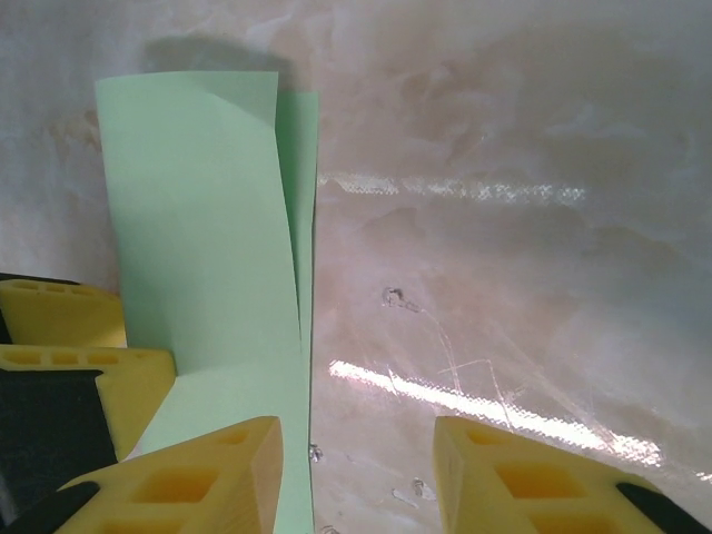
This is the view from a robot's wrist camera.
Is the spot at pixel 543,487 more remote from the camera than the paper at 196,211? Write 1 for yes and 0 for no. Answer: 0
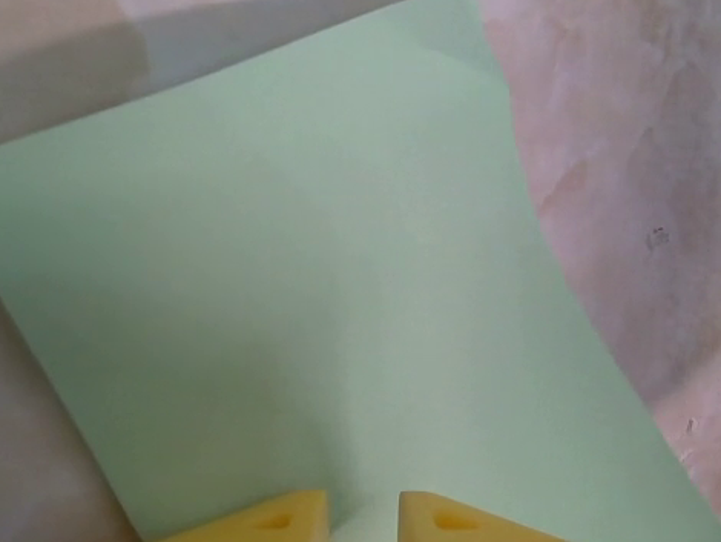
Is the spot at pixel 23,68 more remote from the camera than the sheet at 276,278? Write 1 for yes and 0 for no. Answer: 0
